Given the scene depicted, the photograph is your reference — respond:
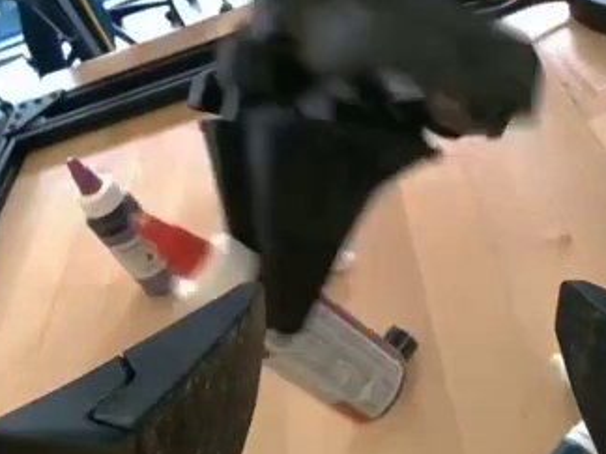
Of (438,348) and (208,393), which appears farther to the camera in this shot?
(438,348)

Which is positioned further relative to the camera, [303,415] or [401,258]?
[401,258]

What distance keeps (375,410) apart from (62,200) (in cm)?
44.7

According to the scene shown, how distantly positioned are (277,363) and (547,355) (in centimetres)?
17.2

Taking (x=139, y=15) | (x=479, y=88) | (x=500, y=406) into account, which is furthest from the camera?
(x=139, y=15)

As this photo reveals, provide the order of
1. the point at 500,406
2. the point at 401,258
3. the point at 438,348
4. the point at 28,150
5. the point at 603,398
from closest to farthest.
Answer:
1. the point at 603,398
2. the point at 500,406
3. the point at 438,348
4. the point at 401,258
5. the point at 28,150

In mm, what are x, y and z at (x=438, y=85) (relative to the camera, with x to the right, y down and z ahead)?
(32, -33, 139)

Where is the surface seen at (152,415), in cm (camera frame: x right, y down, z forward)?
(-1.6, 2.0, 6.5)

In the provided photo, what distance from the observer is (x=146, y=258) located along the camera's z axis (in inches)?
17.03

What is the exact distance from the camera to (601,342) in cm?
9.0

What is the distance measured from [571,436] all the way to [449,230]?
0.161 meters

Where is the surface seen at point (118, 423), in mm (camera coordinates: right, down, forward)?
(-18, 19, 62)

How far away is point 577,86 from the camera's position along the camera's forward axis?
0.453m

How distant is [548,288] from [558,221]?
0.053 m

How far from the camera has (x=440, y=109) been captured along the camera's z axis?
15.0 cm

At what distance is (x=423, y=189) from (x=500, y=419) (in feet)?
0.595

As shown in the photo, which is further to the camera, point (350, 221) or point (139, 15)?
point (139, 15)

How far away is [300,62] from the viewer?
0.203 meters

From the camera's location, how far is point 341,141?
178 millimetres

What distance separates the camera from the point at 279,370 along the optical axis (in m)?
0.226

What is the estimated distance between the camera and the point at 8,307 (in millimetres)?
509

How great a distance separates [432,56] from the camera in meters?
0.138

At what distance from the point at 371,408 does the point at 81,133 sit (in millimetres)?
536
